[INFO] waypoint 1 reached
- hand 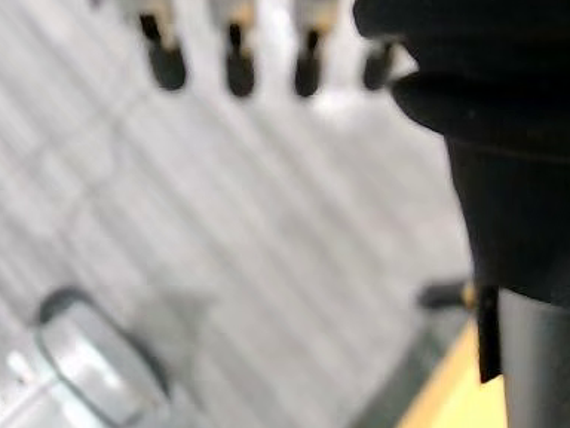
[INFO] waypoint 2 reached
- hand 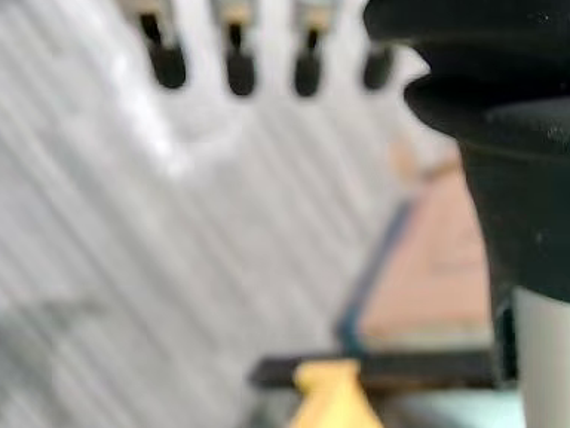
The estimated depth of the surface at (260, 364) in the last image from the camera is 0.70m.
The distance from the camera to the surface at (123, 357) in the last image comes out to 0.57m.
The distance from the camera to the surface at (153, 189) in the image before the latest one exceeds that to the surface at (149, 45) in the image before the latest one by 0.45m.
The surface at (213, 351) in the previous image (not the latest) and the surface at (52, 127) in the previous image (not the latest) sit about 0.35m from each other.
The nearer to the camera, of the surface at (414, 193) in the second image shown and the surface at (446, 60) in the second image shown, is the surface at (446, 60) in the second image shown.
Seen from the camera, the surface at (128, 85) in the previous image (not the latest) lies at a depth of 0.61m.
